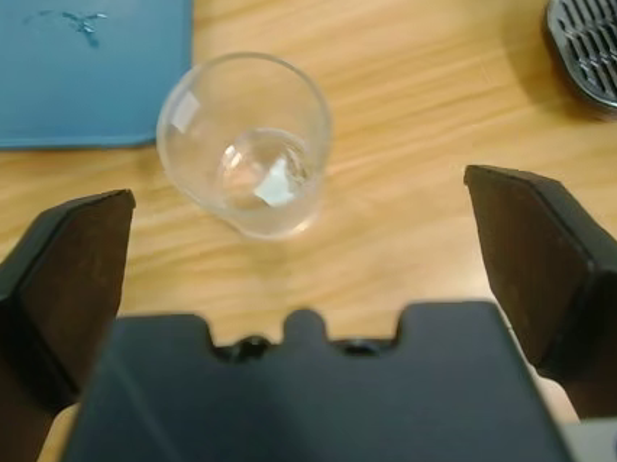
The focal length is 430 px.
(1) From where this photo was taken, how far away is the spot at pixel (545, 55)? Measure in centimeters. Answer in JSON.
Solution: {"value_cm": 26.3}
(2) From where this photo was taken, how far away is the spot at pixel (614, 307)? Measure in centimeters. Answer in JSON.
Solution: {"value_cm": 7.4}
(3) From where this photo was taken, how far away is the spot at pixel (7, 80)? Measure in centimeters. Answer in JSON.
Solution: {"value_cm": 26.9}
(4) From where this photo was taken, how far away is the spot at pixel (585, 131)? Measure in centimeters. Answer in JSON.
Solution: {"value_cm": 25.5}
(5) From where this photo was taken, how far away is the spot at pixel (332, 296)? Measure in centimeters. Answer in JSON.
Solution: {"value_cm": 24.5}
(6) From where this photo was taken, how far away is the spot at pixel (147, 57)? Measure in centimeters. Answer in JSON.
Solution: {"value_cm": 26.8}
